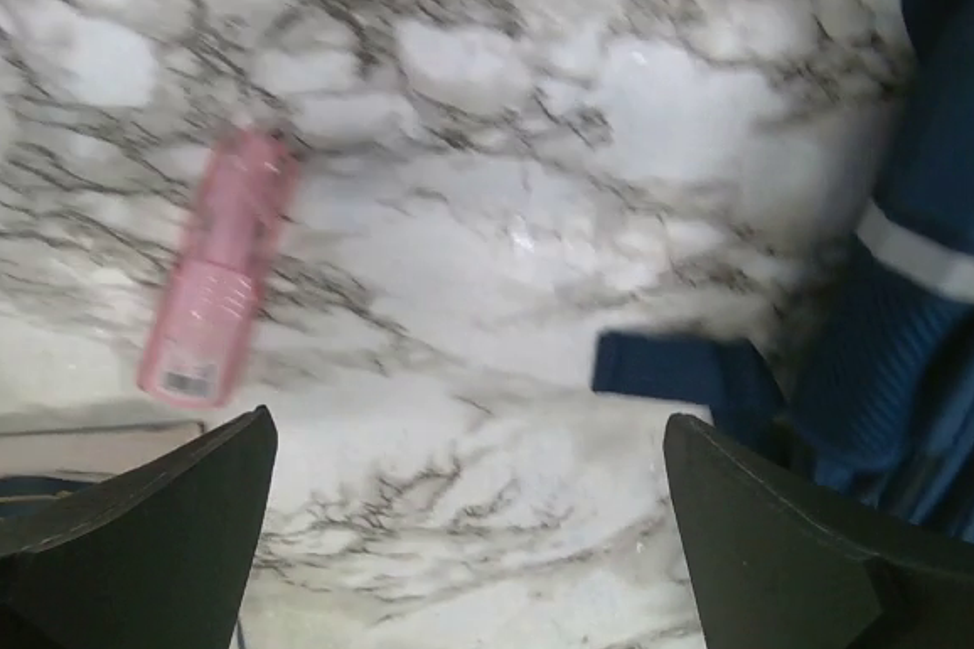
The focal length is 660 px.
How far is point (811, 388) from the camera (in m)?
0.218
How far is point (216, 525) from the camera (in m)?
0.118
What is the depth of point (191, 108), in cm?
17.2
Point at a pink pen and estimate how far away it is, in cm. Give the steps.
Location: (192, 361)
Edges: (177, 405), (267, 135)
Span in pixels = √((267 - 177)² + (405 - 135)²) = 285 px
Physical span ≈ 8.4 cm
Depth = focal length × physical span / span in pixels = 660 × 8.4 / 285 = 19.5 cm
